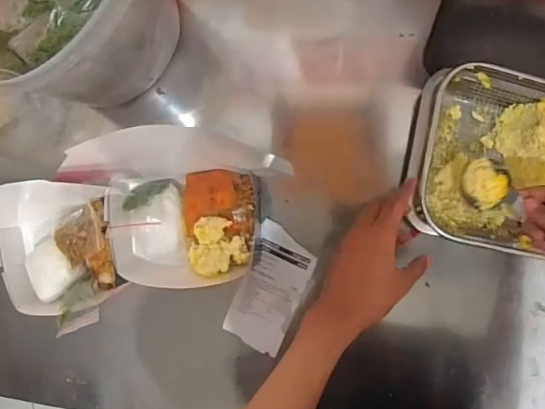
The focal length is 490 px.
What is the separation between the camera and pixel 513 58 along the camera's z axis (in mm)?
601

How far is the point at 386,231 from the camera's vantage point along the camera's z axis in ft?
1.503

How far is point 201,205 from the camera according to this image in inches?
22.64

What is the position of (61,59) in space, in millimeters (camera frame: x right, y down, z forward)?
(-199, -133, 407)

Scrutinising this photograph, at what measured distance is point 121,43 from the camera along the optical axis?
47.6 centimetres

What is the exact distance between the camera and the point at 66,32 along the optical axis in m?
0.519

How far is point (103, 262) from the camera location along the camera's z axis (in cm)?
60.8

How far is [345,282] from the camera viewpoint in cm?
44.5

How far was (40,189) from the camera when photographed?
0.641m

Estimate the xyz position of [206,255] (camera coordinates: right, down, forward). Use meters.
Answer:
(-0.080, 0.060, 0.575)

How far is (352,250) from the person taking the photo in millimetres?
458
